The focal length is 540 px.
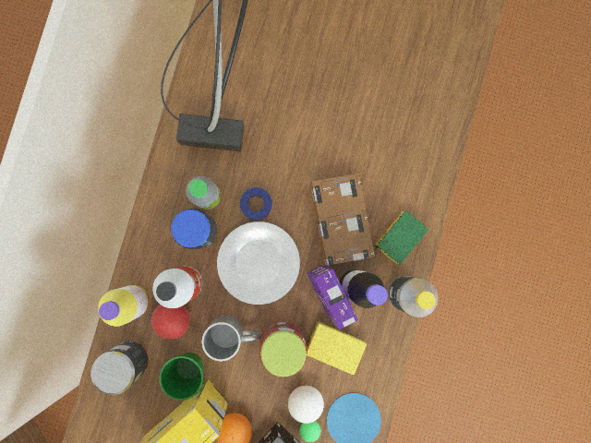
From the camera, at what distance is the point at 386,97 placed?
1.079 meters

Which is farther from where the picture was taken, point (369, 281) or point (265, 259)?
point (265, 259)

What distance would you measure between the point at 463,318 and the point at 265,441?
1.051 metres

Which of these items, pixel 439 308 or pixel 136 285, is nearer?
pixel 136 285

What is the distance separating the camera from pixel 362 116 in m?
1.075

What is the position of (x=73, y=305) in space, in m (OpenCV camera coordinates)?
(-0.525, 0.200, 1.280)

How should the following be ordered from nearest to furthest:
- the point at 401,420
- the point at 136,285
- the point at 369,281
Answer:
the point at 369,281, the point at 136,285, the point at 401,420

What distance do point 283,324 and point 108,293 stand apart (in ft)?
1.036

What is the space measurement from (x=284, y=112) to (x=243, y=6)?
0.231m

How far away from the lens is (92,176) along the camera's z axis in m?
1.166

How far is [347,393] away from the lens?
3.426 feet

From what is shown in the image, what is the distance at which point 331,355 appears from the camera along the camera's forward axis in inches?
39.87

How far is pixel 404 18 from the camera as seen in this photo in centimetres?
108.9

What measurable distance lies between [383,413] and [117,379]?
1.641 feet

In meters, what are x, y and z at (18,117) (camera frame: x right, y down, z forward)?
(-0.425, -0.159, 0.830)

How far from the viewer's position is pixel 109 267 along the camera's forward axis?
1484 mm

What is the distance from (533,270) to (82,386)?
1483 mm

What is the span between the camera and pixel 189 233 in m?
0.940

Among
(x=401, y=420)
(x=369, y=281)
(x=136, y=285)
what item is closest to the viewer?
(x=369, y=281)

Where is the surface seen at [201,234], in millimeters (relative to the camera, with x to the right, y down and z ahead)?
(-163, 23, 941)

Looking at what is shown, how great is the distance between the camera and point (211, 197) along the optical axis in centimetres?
94.9

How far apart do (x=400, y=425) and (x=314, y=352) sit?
96.4 cm

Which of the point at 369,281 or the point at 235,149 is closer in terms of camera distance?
the point at 369,281
